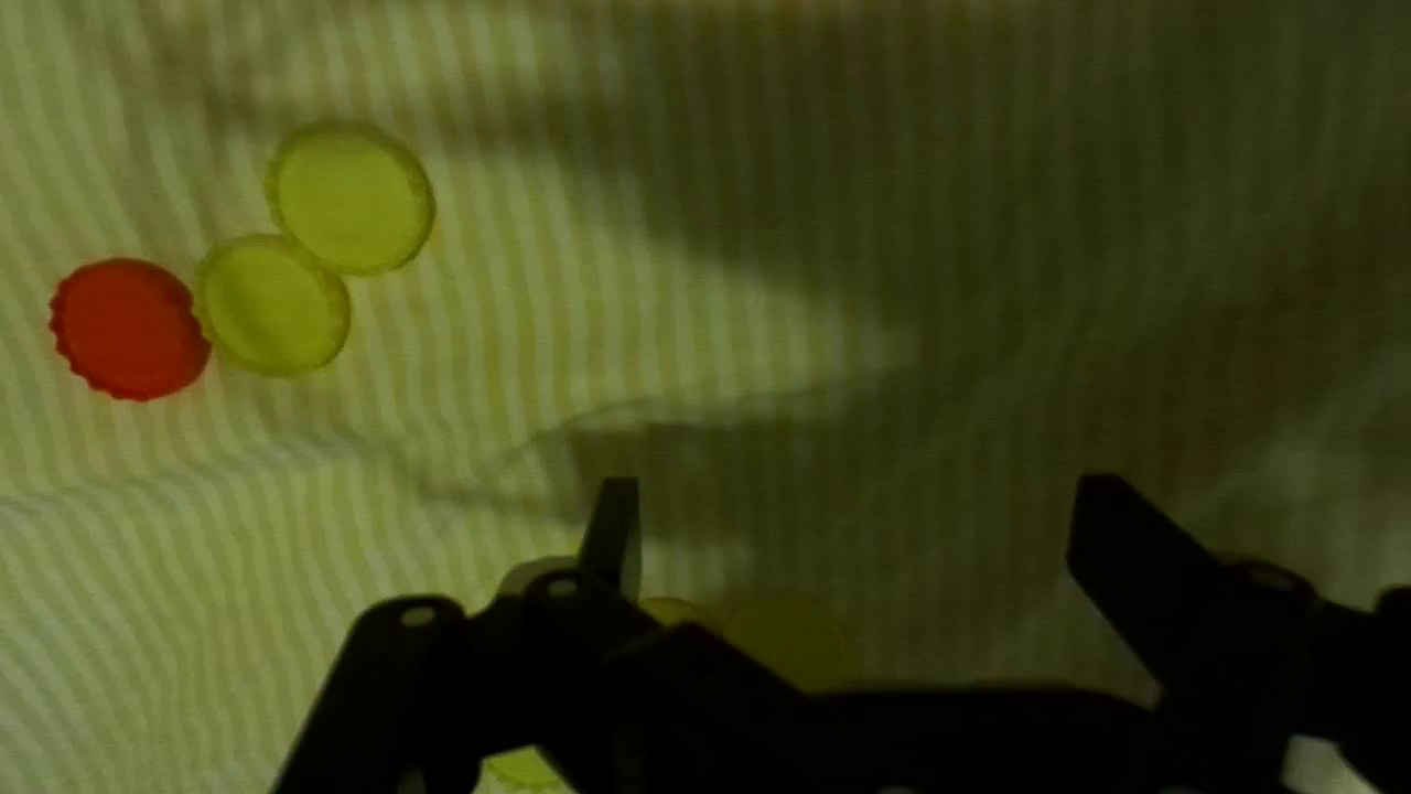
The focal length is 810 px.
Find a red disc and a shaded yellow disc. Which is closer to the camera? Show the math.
Red disc: at (125, 326), depth ≈ 18.5 cm
Shaded yellow disc: at (781, 630), depth ≈ 20.6 cm
Compare the depths: 18.5 < 20.6
Closer to the camera: red disc
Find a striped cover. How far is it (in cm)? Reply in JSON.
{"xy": [879, 260], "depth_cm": 17.1}
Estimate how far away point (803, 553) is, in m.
0.199
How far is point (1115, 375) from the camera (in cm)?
17.3
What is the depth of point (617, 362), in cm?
18.6
